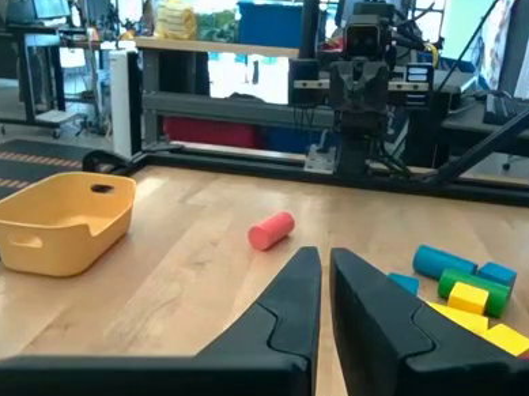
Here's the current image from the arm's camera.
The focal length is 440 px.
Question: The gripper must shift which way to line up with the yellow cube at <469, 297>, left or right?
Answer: Should be right.

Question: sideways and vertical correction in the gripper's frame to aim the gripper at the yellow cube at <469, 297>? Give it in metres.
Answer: The gripper should go 0.157 metres right and 0.161 metres down.

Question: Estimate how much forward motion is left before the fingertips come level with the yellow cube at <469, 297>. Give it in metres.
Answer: That'd be 0.241 metres.

